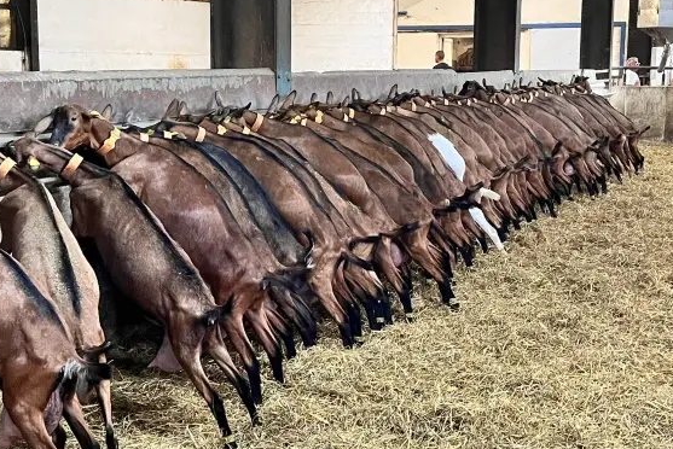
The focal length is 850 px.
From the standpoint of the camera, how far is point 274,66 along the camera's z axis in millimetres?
5816

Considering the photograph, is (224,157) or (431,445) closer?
(431,445)

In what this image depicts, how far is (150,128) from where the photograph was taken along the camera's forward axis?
4043mm

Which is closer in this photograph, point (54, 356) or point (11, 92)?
point (54, 356)

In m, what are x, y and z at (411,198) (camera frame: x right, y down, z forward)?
(0.40, -0.14, 4.59)

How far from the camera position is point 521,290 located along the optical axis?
479cm

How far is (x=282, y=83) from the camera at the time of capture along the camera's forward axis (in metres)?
5.84

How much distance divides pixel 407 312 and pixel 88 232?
170 centimetres

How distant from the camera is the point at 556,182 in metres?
7.27

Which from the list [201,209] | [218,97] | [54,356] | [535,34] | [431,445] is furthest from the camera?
[535,34]

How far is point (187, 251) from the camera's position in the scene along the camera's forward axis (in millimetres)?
3366

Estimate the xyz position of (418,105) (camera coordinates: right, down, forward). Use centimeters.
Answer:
(65, -94, 666)

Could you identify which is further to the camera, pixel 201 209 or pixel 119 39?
pixel 119 39

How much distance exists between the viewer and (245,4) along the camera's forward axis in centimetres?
585

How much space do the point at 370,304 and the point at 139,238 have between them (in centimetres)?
127

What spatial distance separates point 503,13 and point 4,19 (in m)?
7.41

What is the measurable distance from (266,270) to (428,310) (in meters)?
1.28

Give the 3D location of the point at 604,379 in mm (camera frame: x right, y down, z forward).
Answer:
(1082, 626, 3472)

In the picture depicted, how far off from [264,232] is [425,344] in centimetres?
90

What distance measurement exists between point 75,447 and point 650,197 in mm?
6642

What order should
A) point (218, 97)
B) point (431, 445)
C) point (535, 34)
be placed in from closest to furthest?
point (431, 445) < point (218, 97) < point (535, 34)

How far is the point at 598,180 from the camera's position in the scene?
8.07m

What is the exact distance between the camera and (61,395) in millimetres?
2382
